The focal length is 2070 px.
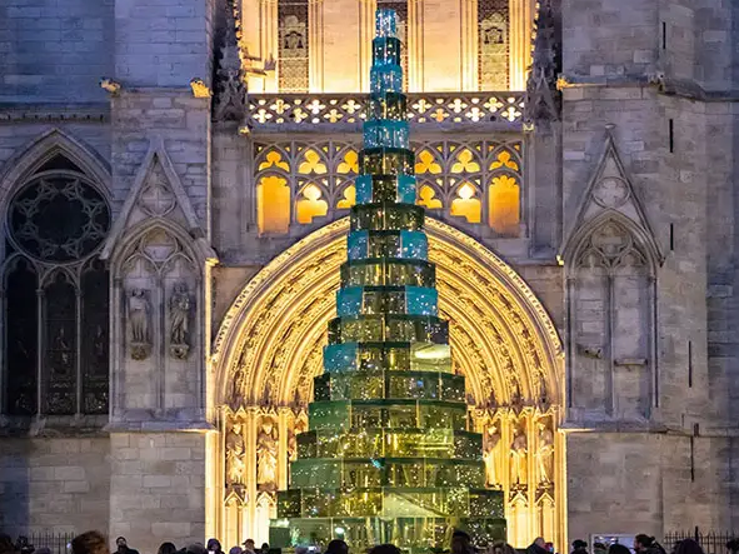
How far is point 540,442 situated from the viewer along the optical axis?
91.2 ft

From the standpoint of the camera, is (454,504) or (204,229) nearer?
(454,504)

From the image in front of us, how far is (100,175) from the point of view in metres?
28.1

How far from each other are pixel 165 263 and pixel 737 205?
7670 millimetres

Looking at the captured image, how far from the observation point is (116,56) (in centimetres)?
2742

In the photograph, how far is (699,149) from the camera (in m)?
27.7

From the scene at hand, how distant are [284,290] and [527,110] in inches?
161

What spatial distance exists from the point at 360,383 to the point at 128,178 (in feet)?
30.2

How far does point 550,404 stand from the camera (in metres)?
27.7

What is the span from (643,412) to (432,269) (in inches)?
301

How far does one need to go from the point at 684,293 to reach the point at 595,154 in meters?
2.20

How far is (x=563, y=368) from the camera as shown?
1063 inches

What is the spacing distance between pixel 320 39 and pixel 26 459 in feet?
23.2

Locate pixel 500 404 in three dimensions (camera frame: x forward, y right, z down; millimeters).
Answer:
(28225, 1796, 1744)

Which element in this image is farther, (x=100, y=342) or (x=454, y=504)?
(x=100, y=342)

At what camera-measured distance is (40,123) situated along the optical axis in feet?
92.6

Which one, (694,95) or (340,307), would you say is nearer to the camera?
(340,307)

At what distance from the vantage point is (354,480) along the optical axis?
60.3 ft

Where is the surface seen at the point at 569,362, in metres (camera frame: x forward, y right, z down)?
(26.50, 2.57, 1.09)

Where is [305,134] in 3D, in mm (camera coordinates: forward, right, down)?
(27927, -862, -1926)

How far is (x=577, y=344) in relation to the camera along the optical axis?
1044 inches
